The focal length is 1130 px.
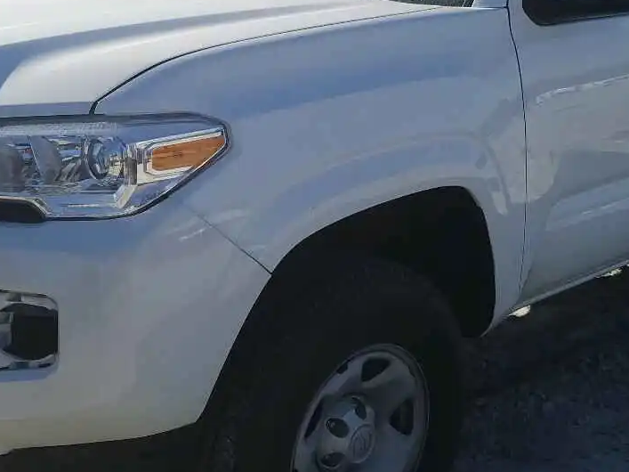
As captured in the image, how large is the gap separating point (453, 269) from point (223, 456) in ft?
3.29

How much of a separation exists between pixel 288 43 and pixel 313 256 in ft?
1.69

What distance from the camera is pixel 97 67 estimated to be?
2481 millimetres

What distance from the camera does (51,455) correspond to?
7.91 feet

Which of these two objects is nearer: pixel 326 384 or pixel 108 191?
pixel 108 191

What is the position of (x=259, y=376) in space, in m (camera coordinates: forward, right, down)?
(2.53, -0.12, 0.31)

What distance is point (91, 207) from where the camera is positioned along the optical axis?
2318 mm

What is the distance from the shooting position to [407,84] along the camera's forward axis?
288 centimetres

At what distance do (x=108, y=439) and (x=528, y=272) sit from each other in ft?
4.94

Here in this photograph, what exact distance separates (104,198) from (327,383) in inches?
30.1

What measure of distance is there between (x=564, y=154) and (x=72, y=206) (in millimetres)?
1657

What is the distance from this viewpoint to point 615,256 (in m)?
3.89

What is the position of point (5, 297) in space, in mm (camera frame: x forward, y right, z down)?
(2338, -637, 125)

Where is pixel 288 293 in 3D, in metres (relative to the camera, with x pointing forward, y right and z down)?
(2.64, -0.06, 0.13)

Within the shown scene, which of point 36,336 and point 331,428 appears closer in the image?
point 36,336

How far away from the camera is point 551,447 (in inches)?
155

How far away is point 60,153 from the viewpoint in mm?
2335

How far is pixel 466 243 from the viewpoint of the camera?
10.5 ft

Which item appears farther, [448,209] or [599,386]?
[599,386]

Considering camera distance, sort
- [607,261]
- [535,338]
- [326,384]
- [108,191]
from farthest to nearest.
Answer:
[535,338] > [607,261] > [326,384] > [108,191]

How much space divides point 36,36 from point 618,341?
123 inches

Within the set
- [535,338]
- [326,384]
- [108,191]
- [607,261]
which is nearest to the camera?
[108,191]

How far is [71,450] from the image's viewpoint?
7.89 ft
